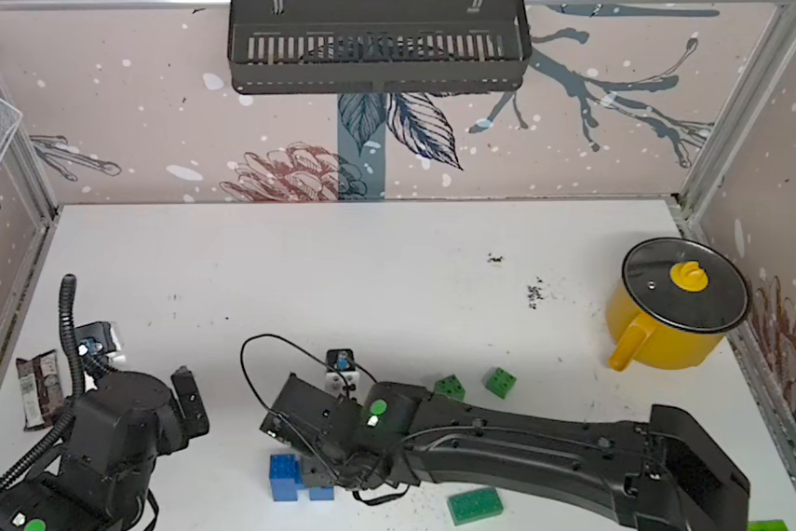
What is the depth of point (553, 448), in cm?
50.7
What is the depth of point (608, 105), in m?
1.125
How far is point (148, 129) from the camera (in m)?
1.161
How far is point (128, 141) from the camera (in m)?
1.179
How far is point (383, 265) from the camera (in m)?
1.142
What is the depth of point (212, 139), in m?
1.177
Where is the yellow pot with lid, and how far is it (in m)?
(675, 302), 0.948 m
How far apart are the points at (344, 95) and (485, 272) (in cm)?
37.9
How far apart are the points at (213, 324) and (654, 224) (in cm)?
79.8
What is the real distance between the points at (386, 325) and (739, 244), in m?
0.607
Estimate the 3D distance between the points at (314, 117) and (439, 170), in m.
0.252
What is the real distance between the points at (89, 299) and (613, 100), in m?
0.921
